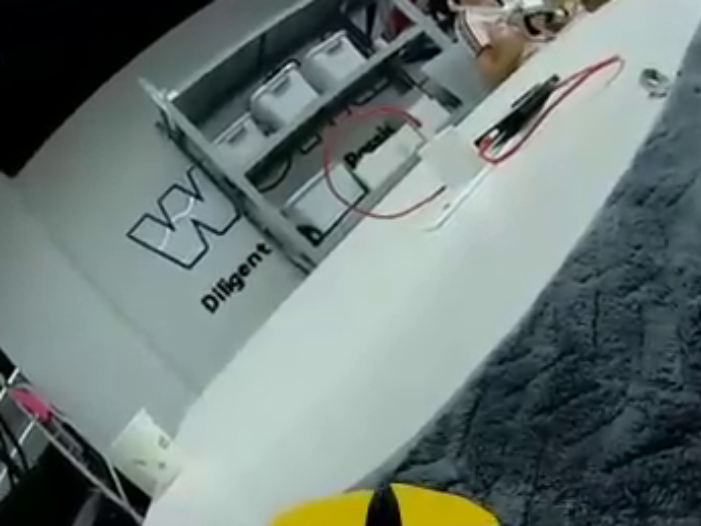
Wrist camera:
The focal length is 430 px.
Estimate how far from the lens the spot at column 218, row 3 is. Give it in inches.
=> 99
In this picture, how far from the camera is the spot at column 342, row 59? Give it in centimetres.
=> 201
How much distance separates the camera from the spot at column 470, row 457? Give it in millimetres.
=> 113
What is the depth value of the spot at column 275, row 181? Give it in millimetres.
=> 2403
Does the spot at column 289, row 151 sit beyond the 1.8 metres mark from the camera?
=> Yes.
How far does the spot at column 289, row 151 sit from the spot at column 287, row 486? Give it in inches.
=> 91
